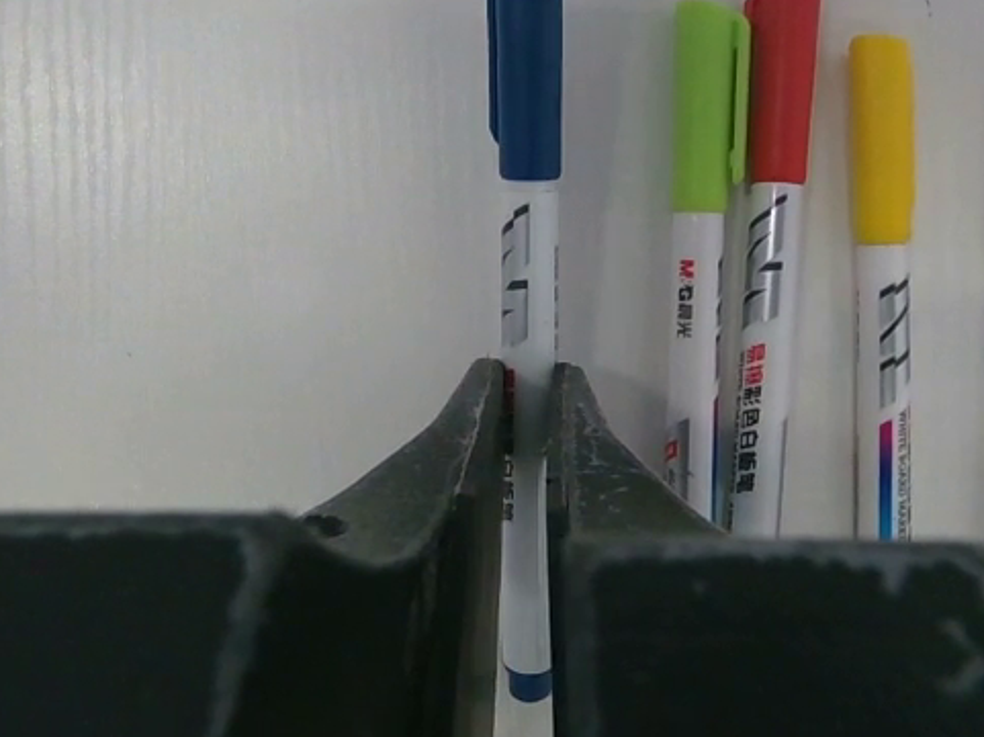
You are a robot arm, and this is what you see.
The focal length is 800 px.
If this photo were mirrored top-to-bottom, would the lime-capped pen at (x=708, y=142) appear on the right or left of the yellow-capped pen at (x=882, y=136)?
left
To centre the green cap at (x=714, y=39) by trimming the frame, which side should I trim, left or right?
left
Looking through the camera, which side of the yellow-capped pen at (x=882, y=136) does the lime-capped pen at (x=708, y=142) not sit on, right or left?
right
